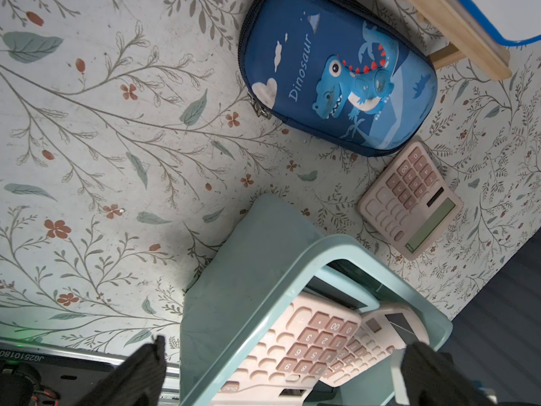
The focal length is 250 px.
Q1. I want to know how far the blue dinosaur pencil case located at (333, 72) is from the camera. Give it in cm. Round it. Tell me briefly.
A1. 23 cm, roughly.

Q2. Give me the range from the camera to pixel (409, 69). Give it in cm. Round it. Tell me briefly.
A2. Maybe 26 cm.

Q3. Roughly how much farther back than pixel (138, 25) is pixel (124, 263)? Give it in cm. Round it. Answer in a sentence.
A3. It's 7 cm farther away.

